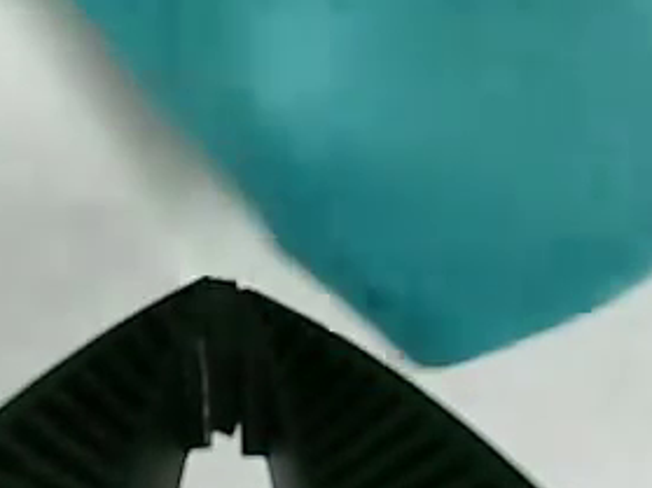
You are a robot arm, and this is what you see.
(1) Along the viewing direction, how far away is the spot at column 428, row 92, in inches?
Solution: Maybe 5.3 inches.
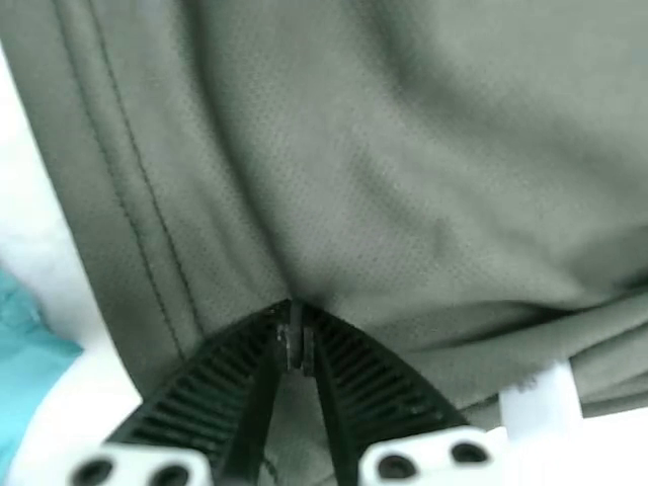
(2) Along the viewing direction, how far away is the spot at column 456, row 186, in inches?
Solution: Maybe 4.7 inches.
